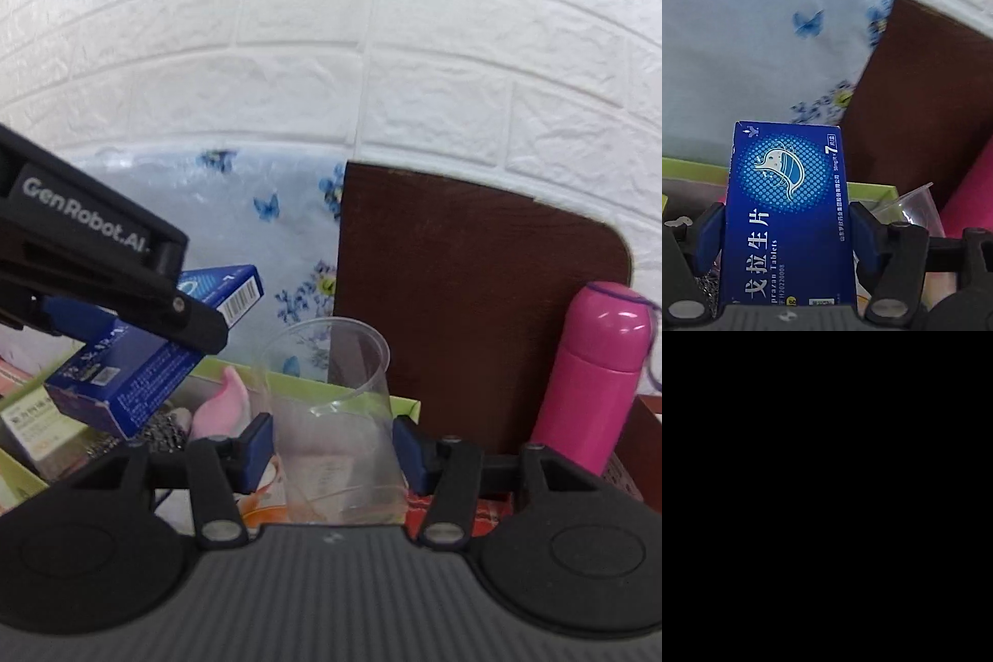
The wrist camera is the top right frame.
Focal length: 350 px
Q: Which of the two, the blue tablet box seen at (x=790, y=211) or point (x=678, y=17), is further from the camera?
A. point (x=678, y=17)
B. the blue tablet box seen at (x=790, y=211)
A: A. point (x=678, y=17)
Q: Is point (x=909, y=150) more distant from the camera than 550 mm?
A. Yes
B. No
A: B. No
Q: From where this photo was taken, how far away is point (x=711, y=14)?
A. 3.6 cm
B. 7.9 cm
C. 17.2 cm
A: C. 17.2 cm
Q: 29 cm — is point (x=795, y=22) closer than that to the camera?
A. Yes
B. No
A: A. Yes
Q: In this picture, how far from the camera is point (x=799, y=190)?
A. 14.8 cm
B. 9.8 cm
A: A. 14.8 cm
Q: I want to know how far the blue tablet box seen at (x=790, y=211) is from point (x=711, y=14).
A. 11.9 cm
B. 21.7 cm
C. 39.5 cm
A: A. 11.9 cm
